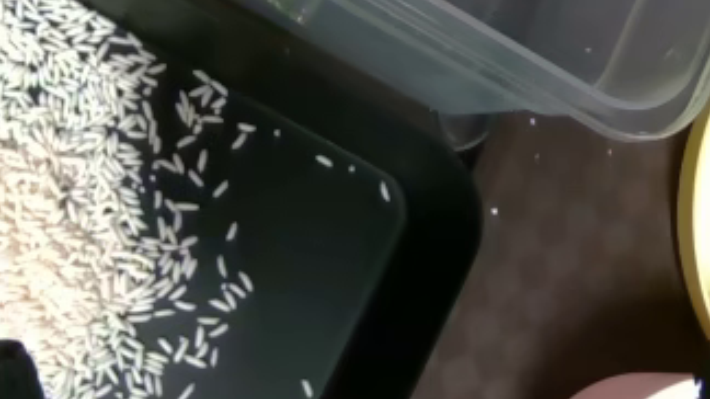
* **the black tray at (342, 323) sideways distance from gripper:** 7 millimetres to the left.
* **axial distance tip to the black tray:** 111 millimetres.
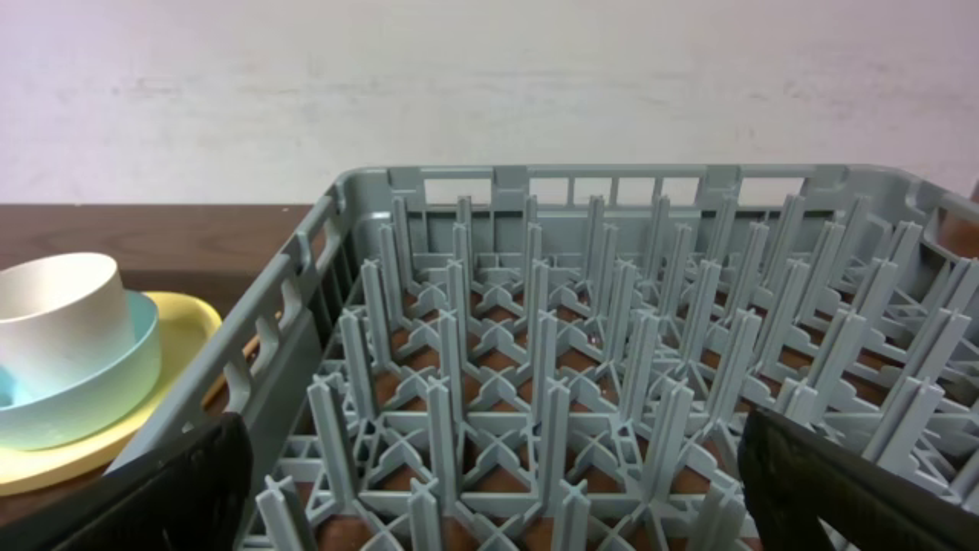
* **the bowl at (46, 421) sideways distance from gripper:** 249 millimetres to the left.
* **axial distance tip to the bowl at (46, 421):** 145 millimetres.
